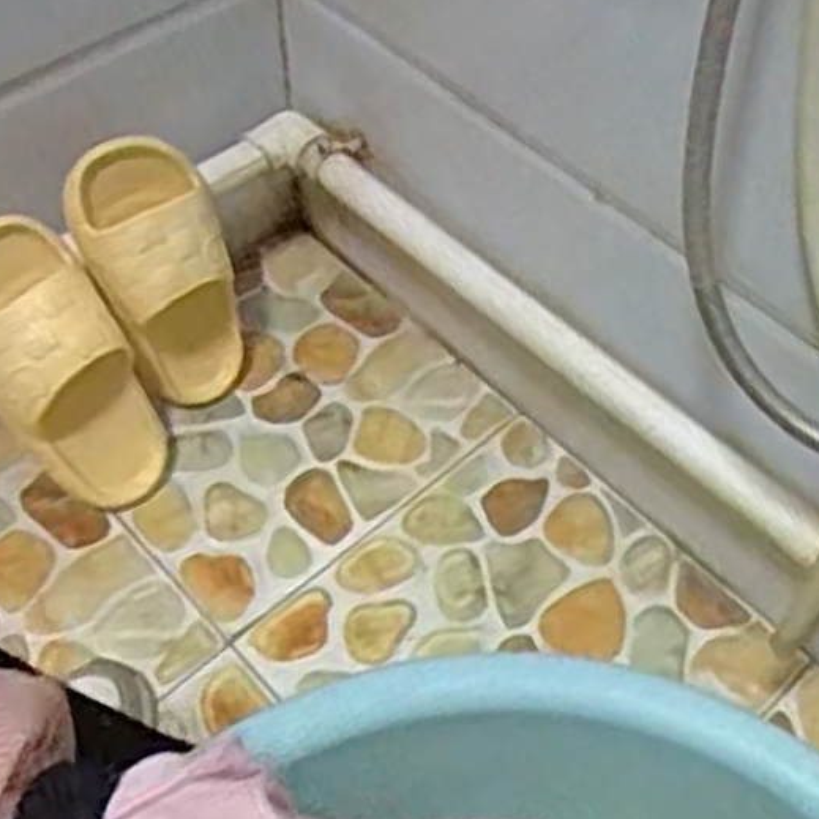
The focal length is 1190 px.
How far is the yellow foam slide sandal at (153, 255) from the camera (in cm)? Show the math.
Opposite edges: (101, 144), (235, 385)
Real size ~ 22.5 cm
Apparent size = sqrt((235 - 101)**2 + (385 - 144)**2) = 276 px
Depth = focal length * real size / apparent size = 1190 * 22.5 / 276 = 97.0 cm
